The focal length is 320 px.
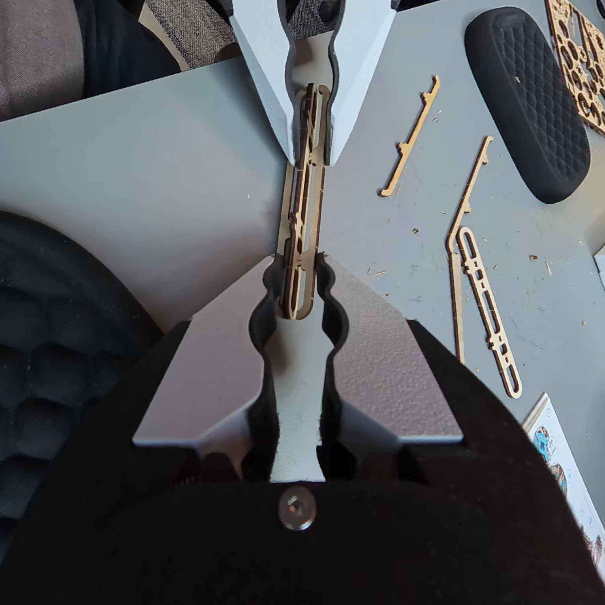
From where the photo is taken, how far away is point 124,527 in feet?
0.16

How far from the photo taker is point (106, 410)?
2.80 inches

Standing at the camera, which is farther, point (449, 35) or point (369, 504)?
point (449, 35)

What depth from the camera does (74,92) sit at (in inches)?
7.48

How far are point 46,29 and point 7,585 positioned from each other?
0.24 meters

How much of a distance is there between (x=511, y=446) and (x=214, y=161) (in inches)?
5.98

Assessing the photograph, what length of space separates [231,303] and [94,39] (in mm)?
284

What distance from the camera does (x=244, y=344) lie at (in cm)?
8.7

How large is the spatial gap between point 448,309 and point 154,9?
3.801 ft

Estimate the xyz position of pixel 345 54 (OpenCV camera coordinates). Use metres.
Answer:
(0.018, -0.104, 0.127)

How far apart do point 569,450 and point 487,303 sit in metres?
0.14

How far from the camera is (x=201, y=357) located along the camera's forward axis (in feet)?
0.28

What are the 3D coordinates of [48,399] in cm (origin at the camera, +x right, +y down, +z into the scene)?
(-7.6, 2.8, 9.7)

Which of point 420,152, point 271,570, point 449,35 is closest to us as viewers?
point 271,570

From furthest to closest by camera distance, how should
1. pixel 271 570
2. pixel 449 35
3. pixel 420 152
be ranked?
pixel 449 35 > pixel 420 152 > pixel 271 570

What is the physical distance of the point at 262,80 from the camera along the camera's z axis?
13.4 cm

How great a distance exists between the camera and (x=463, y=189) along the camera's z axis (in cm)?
24.0

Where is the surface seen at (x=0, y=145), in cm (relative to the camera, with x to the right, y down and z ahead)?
(-10.7, -5.6, 11.0)

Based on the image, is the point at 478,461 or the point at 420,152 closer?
the point at 478,461

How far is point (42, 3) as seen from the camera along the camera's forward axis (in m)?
0.16

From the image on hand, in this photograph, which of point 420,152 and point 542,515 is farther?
point 420,152

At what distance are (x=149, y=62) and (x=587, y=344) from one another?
47.0cm

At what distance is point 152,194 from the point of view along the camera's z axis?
133mm
